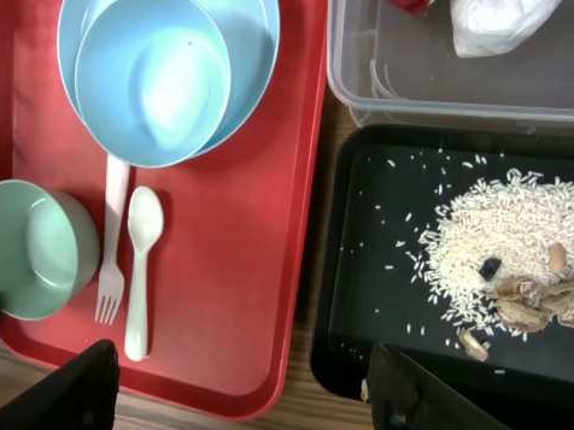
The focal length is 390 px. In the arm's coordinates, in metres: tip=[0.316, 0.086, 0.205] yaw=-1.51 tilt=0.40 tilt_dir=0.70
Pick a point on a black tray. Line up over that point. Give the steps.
Black tray: at (568, 369)
Going straight down, the gripper lands at: (312, 232)
Offset right in the image ≈ 0.173 m
Offset up in the image ≈ -0.087 m
Image right, in the arm's axes = (cos(yaw), sin(yaw)) = (cos(-1.51), sin(-1.51)) = (0.061, -0.998)
Image up, in the arm's axes = (-sin(yaw), cos(yaw)) = (0.998, 0.061)
Move = offset right × image right + offset up × image up = 0.173 × (0.061, -0.998) + (-0.087) × (0.998, 0.061) = (-0.076, -0.178) m
New position = tip + move = (0.316, 0.086) + (-0.076, -0.178) = (0.240, -0.092) m
Length of the move = √((-0.076)² + (-0.178)²) = 0.194 m
Lined up already (within 0.02 m)? 0.194 ≥ 0.02, so no
